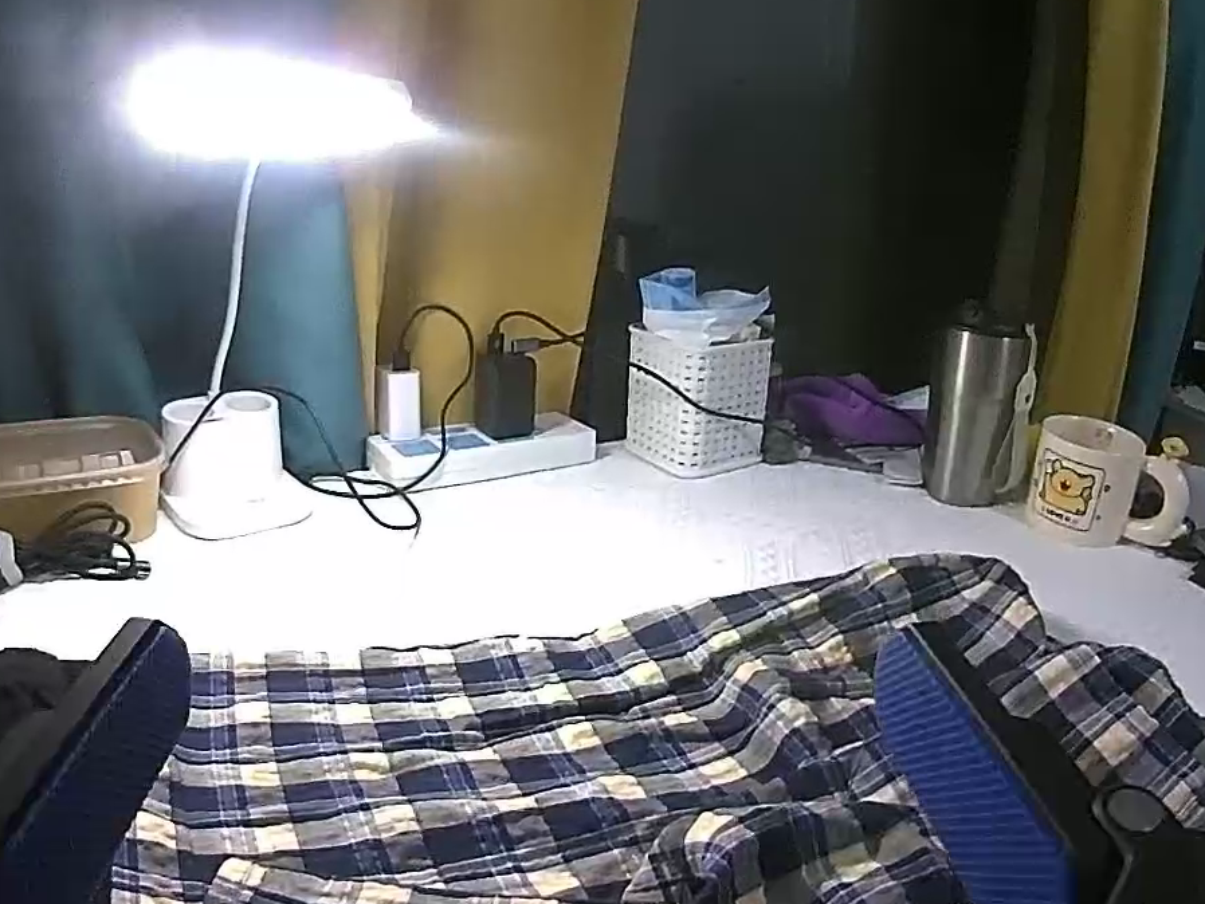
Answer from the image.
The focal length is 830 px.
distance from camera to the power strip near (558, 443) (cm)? Around 69.7 centimetres
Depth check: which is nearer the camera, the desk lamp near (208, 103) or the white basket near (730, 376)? The desk lamp
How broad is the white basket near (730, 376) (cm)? Around 12.1 centimetres
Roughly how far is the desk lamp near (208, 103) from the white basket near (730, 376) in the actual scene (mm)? Around 458 millimetres
